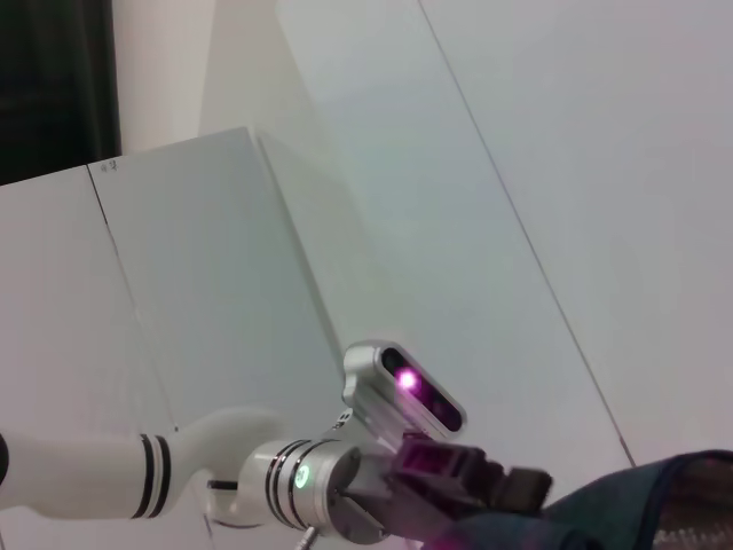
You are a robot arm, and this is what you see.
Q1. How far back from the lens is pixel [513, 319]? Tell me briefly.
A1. Looks like 0.8 m.

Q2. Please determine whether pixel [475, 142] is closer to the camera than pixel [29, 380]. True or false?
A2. True.

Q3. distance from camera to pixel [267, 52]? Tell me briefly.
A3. Pixel [267, 52] sits about 1.4 m away.

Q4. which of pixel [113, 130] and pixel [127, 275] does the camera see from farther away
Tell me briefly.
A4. Pixel [113, 130], I'd say.

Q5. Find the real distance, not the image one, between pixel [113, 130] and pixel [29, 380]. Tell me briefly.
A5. Roughly 2.5 m in a straight line.

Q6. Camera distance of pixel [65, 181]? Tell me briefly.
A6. About 1.6 m.

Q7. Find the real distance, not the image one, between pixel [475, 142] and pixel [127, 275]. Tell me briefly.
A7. roughly 1.0 m

